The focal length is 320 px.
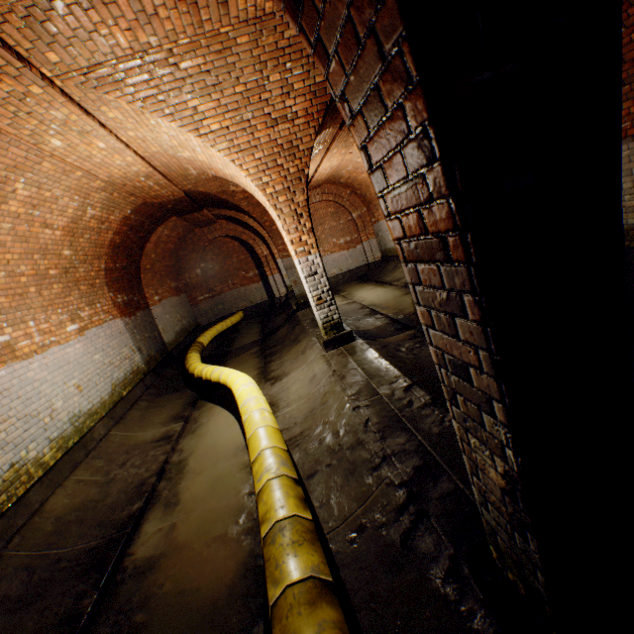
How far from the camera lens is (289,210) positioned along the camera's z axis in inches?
215

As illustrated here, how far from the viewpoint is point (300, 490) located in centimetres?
263

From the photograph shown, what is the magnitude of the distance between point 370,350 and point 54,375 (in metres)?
5.40

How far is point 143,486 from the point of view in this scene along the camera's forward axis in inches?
174

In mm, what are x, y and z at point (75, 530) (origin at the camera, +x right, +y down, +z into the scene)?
(-2943, 2604, 3867)

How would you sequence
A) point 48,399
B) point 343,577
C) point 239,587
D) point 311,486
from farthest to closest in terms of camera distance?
1. point 48,399
2. point 311,486
3. point 239,587
4. point 343,577

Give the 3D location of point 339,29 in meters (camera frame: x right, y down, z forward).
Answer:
(0.07, -0.85, 0.94)

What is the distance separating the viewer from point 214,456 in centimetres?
481

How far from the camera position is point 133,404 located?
7.11m

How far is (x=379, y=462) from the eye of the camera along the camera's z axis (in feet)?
9.34

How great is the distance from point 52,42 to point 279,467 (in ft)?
14.0

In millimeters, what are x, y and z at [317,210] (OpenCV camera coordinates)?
(24, -5202, 15484)

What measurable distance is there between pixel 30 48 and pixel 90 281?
545 centimetres

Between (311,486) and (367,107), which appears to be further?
(311,486)

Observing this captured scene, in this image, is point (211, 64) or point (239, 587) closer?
point (239, 587)

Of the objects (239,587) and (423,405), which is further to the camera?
(423,405)

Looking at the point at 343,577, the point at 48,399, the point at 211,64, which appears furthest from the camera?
the point at 48,399

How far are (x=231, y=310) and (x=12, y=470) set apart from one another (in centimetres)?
1205

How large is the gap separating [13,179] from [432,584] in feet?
21.1

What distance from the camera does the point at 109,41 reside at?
2988 mm

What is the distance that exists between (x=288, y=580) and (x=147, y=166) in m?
6.49

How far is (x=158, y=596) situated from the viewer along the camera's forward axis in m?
2.87

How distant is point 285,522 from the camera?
2234mm
